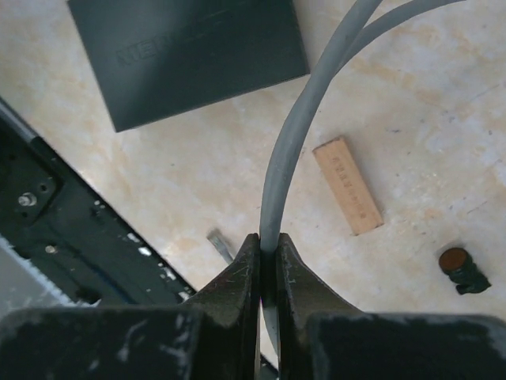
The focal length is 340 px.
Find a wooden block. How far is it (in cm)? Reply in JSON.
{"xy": [334, 158], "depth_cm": 25.4}
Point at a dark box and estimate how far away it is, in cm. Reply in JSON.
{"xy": [183, 53], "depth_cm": 24.3}
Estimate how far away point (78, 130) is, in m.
0.30
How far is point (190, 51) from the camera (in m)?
0.24
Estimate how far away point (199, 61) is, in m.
0.24
